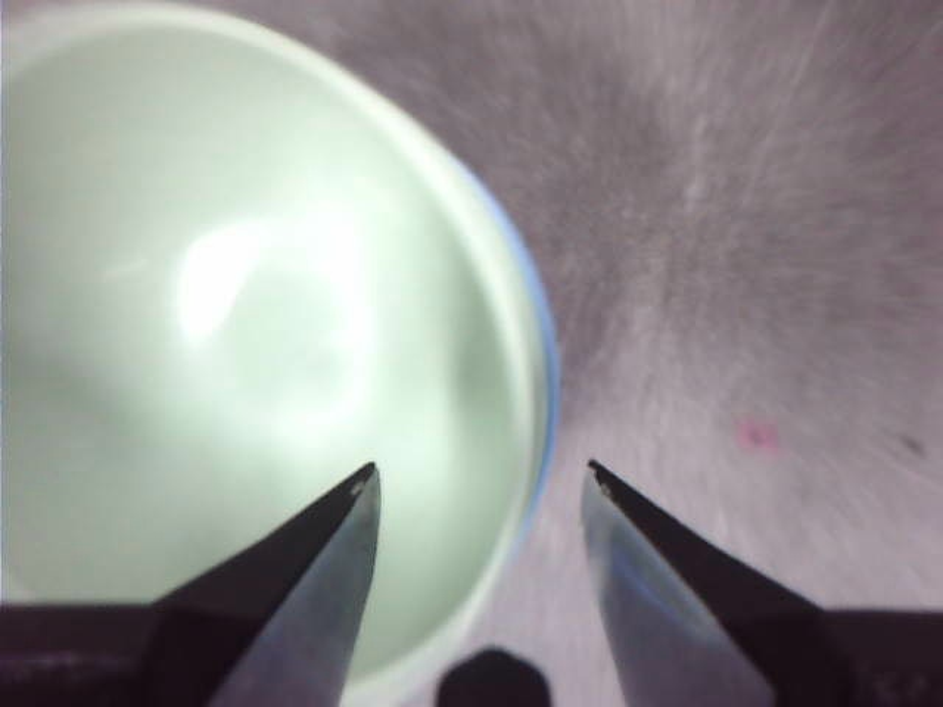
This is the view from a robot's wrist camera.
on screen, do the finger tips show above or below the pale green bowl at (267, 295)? below
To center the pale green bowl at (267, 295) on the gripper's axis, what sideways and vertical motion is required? 6.4 cm left, then 1.6 cm up
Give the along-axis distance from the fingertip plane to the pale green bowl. about 7.7 cm
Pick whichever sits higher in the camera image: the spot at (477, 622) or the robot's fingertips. the robot's fingertips
